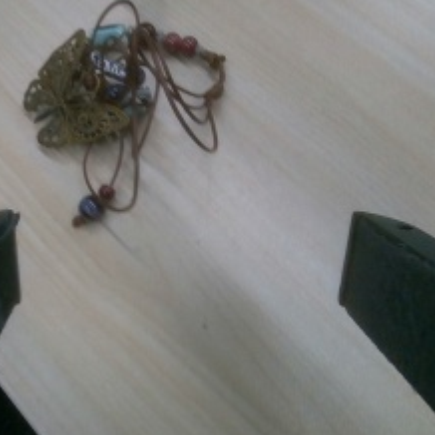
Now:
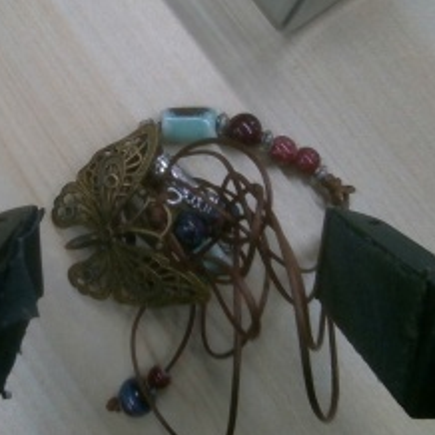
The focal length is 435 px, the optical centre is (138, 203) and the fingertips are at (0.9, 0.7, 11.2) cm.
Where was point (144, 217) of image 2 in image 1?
[82, 82]
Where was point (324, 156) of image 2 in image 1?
[200, 41]
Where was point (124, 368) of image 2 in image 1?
[81, 192]
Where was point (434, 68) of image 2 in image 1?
out of view
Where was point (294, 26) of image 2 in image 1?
out of view
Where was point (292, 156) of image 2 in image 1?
[178, 43]
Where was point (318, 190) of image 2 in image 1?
[202, 65]
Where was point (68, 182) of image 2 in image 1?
[32, 80]
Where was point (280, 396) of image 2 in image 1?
[195, 195]
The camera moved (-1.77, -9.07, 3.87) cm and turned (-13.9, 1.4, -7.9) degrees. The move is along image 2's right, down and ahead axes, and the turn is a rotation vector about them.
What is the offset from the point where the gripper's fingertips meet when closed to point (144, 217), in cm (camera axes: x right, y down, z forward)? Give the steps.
Same point in image 1: (82, 82)
Lens distortion: small
Corrected for the turn = (82, 82) rotated by (13.9, -1.4, 7.9) degrees = (91, -51)
Shift in y = -51 − 217 = -268 px
Pixels from centre = -51 − 203 = -254 px
Depth = (focal length × move down − pixels from centre × move ahead) ÷ shift = (435 × (-9.07) − (-254) × 3.87) ÷ (-268) = (-3945.45 − (-982.98)) ÷ (-268) = -2962.47 ÷ (-268) = 11.1 cm
Right of the camera = (x − centre x) × depth ÷ focal length = (144 − 138) × 11.1 ÷ 435 = 0.2 cm
Down from the camera = (y − centre y) × depth ÷ focal length = (217 − 203) × 11.1 ÷ 435 = 0.4 cm
From the fingertips = (right, down, depth) − fingertips = (0.2, 0.4, 11.1) − (0.9, 0.7, 11.2) = (-0.7, -0.3, -0.1) cm
Is that point where the fingertips would close? yes
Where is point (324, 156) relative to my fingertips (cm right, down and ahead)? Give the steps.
Same point in image 1: (200, 41)
Lens distortion: small
Corrected for the turn = (200, 41) rotated by (13.9, -1.4, 7.9) degrees = (229, -81)
Shift in y = -81 − 156 = -237 px
Pixels from centre = -81 − 203 = -284 px
Depth = (focal length × move down − pixels from centre × move ahead) ÷ shift = (435 × (-9.07) − (-284) × 3.87) ÷ (-237) = (-3945.45 − (-1099.08)) ÷ (-237) = -2846.37 ÷ (-237) = 12.0 cm
Right of the camera = (x − centre x) × depth ÷ focal length = (324 − 138) × 12.0 ÷ 435 = 5.1 cm
Down from the camera = (y − centre y) × depth ÷ focal length = (156 − 203) × 12.0 ÷ 435 = -1.3 cm
From the fingertips = (right, down, depth) − fingertips = (5.1, -1.3, 12.0) − (0.9, 0.7, 11.2) = (4.2, -2.0, 0.8) cm
Is that point where the fingertips would close? maybe
